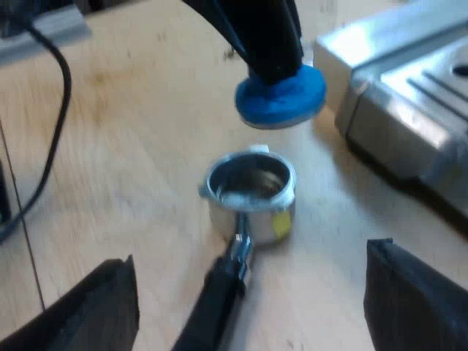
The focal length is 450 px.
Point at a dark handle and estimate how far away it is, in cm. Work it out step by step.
Pixel: (216, 305)
Edge pixels: (196, 302), (229, 318)
Apparent size = sqrt((229 - 196)^2 + (318 - 302)^2) = 37 px
Physical size ≈ 2.0 cm
Distance from the camera = focal length * physical size / apparent size = 450 * 2.0 / 37 = 24.3 cm
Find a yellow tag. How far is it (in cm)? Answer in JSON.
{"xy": [281, 219], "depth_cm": 26.9}
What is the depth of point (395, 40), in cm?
36.2
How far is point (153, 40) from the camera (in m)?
0.500
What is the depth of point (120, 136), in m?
0.392
